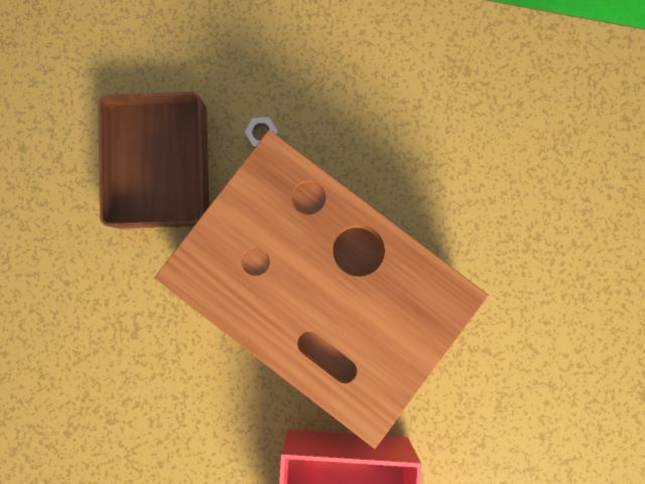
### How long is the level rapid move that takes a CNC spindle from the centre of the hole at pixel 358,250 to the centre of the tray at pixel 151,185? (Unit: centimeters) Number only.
15

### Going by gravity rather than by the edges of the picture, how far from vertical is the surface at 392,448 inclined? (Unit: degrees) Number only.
0

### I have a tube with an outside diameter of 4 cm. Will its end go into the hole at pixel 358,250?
nope

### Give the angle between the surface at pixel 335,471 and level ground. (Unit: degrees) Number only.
0

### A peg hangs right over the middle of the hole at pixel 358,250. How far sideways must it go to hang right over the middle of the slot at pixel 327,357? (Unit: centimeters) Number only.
6

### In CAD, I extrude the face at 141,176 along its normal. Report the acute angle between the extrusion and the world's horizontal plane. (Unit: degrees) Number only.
90

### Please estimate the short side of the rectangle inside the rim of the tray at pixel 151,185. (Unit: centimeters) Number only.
6

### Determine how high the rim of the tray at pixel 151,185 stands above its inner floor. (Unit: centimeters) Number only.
2

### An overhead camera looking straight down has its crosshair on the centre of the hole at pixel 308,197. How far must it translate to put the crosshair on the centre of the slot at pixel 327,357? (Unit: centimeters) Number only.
9

